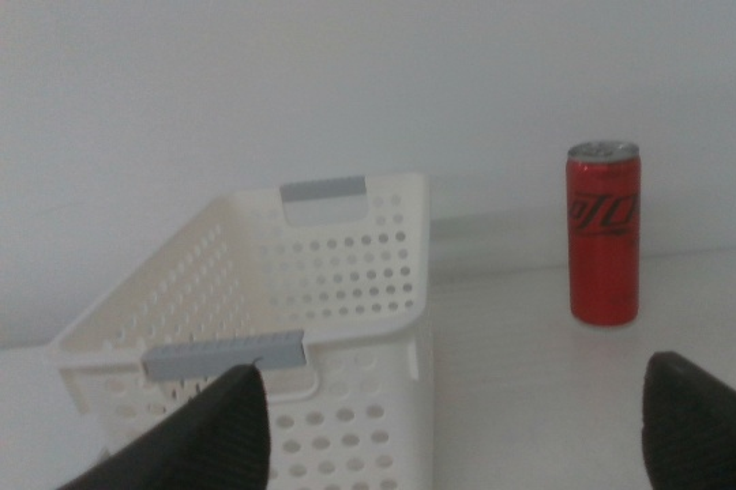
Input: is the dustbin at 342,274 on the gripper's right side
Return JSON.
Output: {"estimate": false}
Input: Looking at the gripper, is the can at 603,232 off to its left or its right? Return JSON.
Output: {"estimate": "right"}
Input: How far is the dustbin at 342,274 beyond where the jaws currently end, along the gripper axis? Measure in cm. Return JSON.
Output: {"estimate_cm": 39.7}
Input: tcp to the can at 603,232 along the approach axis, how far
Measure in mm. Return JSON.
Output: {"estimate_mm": 335}
